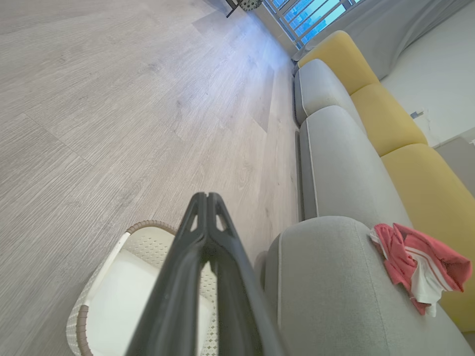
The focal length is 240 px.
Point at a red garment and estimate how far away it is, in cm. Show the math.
Pixel: (406, 246)
Opposite edges: (392, 282), (438, 241)
Apparent size = sqrt((438 - 392)^2 + (282 - 241)^2) = 62 px
Real size ≈ 13.9 cm
Depth = focal length * real size / apparent size = 240 * 13.9 / 62 = 53.8 cm
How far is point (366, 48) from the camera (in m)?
2.94
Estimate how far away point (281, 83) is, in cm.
224.6
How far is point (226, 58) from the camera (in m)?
1.55
